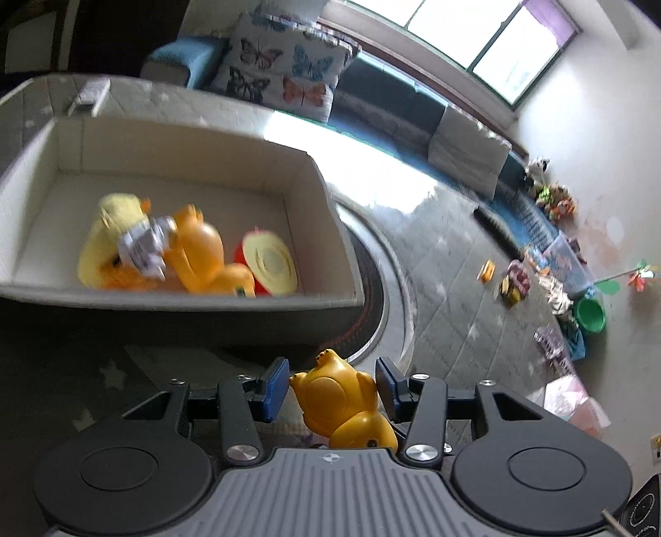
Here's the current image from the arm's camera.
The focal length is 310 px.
The yellow duck toy at pixel (x=338, y=402) is how far from the camera? Don't use digits. Fourteen centimetres.
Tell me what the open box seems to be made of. Cardboard
what is distance between the yellow duck toy at pixel (x=338, y=402) and the container at pixel (x=319, y=181)
Don't use digits. Twenty-one centimetres.
Which object, the container at pixel (x=319, y=181) or the plush chick at pixel (x=110, y=231), has more distance to the camera? The container.
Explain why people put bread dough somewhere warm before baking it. Warmth helps the yeast make gas, so the dough rises.
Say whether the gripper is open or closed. Partly open, around a toy
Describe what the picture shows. A gripper holds a shiny yellow-orange toy near an open box with more toys in it, in a room with a blue couch, cushions and a cluttered corner by a window.
